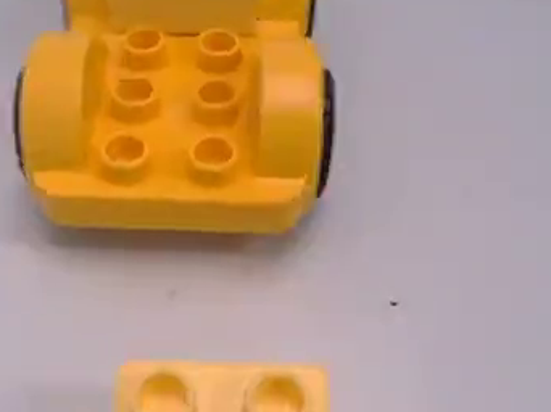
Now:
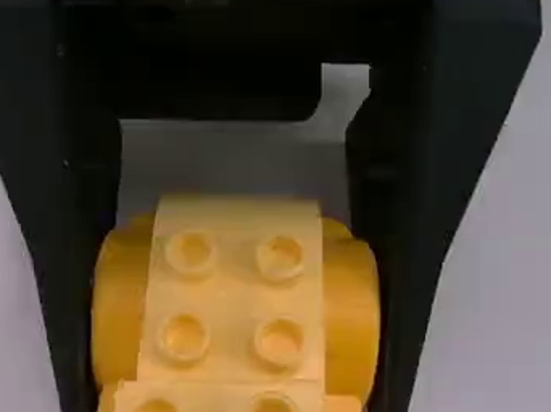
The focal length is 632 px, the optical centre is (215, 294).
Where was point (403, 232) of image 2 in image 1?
out of view
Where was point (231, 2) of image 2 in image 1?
out of view
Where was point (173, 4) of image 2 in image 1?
out of view
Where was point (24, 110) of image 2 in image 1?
out of view
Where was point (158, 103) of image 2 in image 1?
out of view
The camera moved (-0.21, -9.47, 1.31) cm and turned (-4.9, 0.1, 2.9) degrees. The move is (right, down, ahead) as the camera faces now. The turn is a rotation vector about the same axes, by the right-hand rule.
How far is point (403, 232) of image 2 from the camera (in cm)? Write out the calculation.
In image 1: out of view, so can't triangulate
Depth ≈ 11.3 cm
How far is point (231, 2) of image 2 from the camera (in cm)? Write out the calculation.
In image 1: out of view, so can't triangulate
Depth ≈ 10.8 cm
